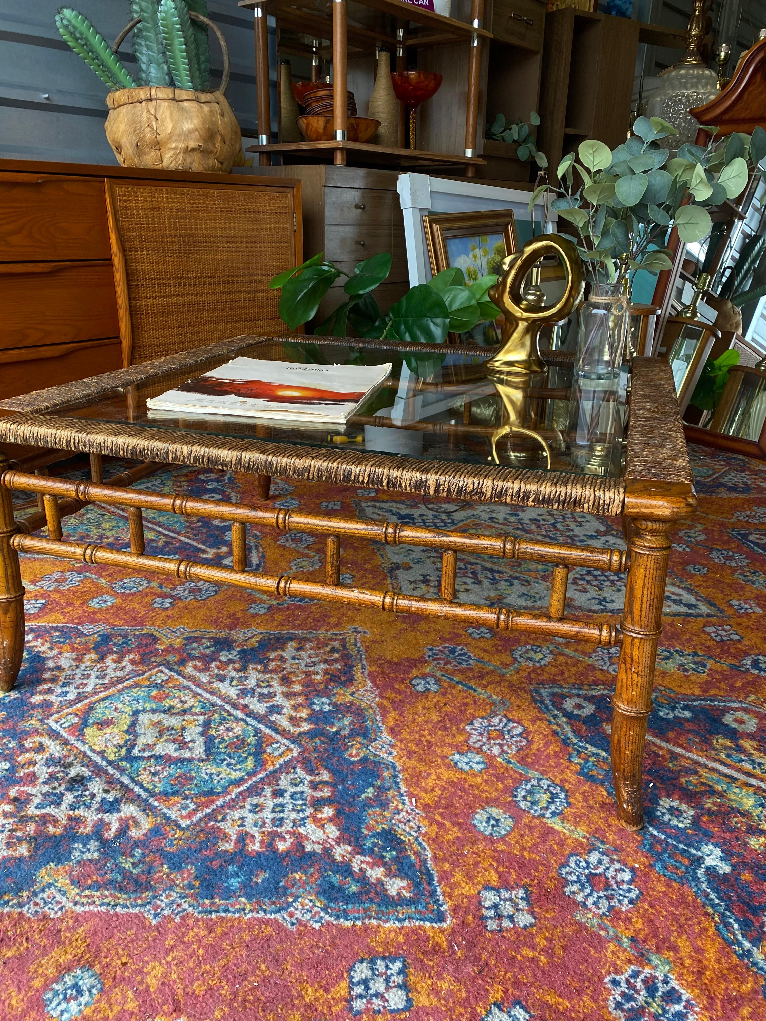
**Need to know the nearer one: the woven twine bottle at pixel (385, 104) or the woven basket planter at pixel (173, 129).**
woven basket planter

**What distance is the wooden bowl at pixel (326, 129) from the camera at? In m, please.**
3.01

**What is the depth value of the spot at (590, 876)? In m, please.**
1.60

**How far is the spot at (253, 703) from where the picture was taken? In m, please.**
1.87

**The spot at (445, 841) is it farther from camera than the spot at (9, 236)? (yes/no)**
no

